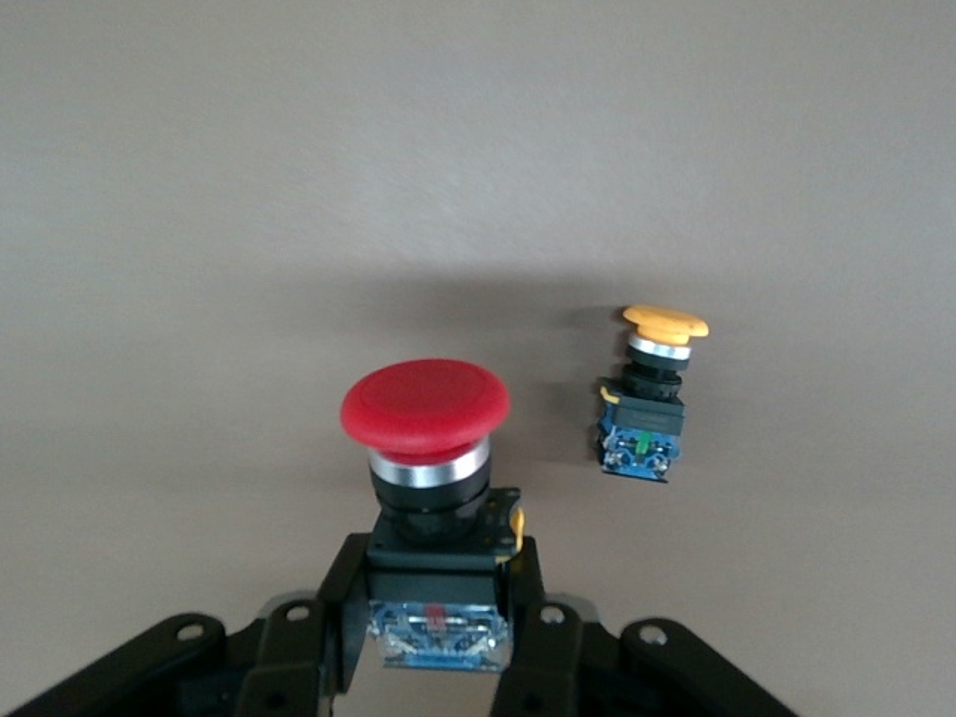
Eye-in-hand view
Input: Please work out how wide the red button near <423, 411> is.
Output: 38 mm.
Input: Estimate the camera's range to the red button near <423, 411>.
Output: 128 mm.
